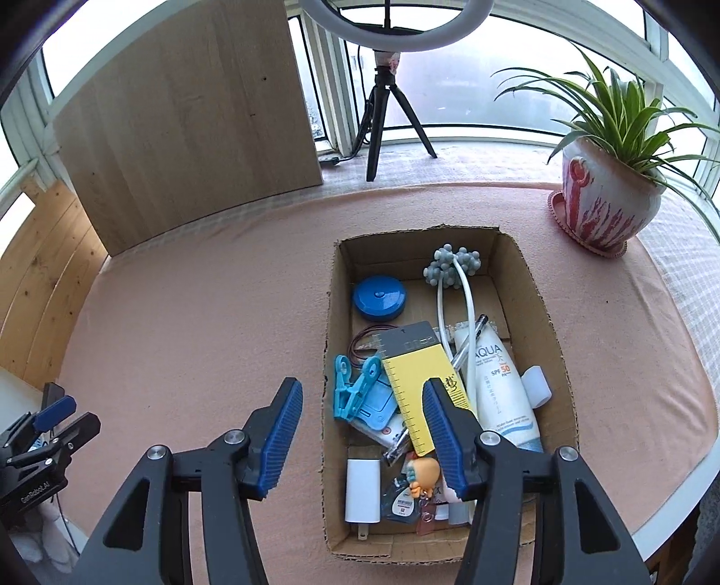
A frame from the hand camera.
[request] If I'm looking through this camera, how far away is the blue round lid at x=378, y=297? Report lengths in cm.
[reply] It's roughly 25.5 centimeters from the lens.
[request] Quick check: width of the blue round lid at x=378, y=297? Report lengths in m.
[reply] I'd say 0.048 meters.
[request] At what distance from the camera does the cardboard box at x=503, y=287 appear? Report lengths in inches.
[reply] The camera is 9.5 inches from the cardboard box at x=503, y=287.
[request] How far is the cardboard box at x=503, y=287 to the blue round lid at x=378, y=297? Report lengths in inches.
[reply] About 4.8 inches.
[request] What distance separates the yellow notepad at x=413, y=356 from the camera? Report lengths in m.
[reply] 0.203 meters.
